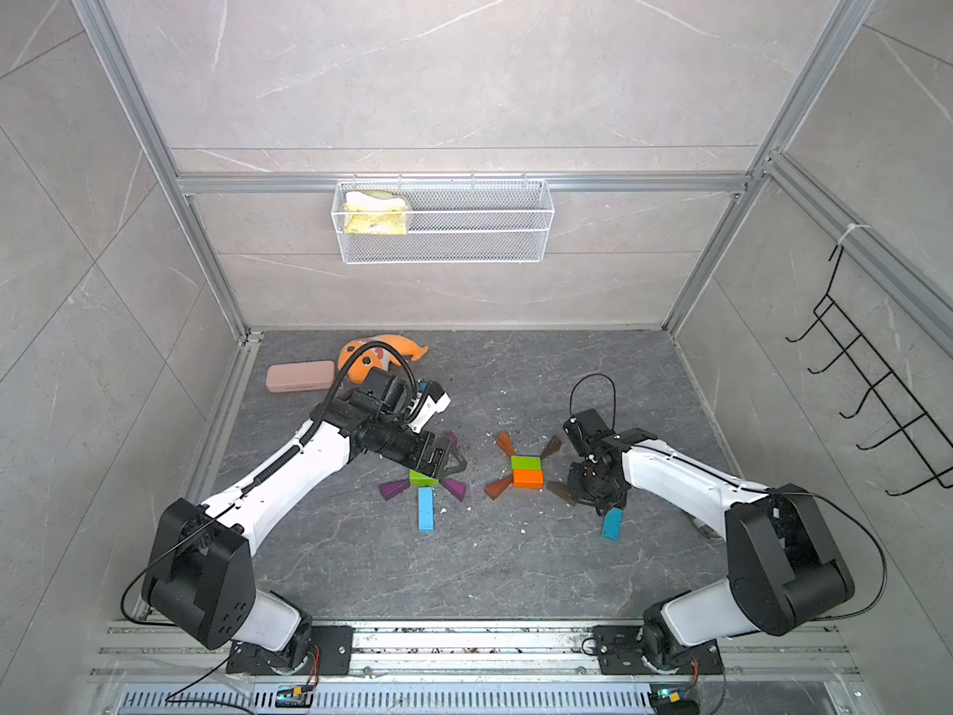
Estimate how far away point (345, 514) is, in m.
0.906
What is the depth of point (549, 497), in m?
0.929
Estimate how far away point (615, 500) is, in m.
0.797
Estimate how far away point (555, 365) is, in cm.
115.3
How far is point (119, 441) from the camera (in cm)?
80.4
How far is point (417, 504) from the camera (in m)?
0.902
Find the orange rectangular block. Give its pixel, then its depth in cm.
(522, 479), 91.7 cm
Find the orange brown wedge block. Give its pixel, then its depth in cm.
(503, 441), 98.8 cm
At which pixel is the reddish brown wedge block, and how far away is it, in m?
(494, 489), 0.912 m
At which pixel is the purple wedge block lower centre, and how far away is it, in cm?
(459, 490), 92.0 cm
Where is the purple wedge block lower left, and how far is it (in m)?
(388, 489), 0.919 m
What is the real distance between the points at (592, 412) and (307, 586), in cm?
59.4
